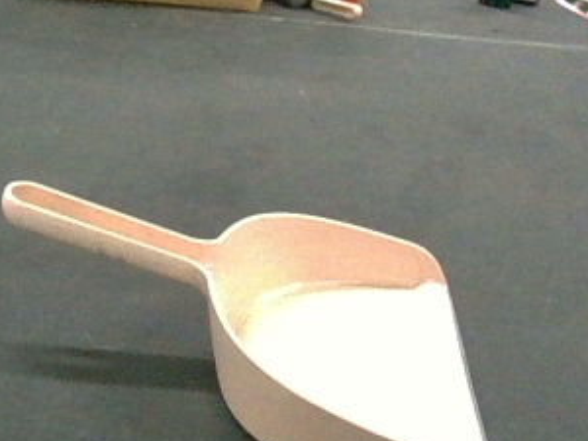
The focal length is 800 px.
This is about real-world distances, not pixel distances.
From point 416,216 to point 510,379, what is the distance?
0.834 ft

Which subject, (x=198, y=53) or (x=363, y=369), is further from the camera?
(x=198, y=53)

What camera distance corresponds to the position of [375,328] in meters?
0.528

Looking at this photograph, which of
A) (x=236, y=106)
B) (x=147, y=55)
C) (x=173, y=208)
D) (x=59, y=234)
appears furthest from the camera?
(x=147, y=55)

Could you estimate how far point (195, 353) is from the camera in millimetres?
488

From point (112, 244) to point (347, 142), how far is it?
49.5 cm

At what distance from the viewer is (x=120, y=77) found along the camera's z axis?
112.6 centimetres

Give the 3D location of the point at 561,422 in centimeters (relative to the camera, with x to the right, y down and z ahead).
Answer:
(15.2, 11.6, 45.9)

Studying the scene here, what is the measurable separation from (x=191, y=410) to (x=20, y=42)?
1032 millimetres

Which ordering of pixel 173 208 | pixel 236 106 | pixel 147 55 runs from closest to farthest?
1. pixel 173 208
2. pixel 236 106
3. pixel 147 55

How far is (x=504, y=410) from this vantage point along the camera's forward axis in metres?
0.464

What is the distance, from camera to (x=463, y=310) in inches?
22.33

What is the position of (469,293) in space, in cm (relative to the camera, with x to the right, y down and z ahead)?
(12.7, 5.4, 59.3)

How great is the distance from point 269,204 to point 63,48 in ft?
2.277

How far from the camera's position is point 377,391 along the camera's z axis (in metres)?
0.462

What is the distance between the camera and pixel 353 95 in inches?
42.72

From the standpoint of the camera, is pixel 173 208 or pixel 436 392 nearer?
pixel 436 392

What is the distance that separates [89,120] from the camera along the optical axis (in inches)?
36.71

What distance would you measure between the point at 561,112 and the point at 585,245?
408mm

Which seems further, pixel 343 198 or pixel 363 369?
pixel 343 198

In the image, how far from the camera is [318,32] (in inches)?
57.49

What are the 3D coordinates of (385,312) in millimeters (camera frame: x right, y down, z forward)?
(61, 64, 549)

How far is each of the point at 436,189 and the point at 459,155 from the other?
0.363 ft
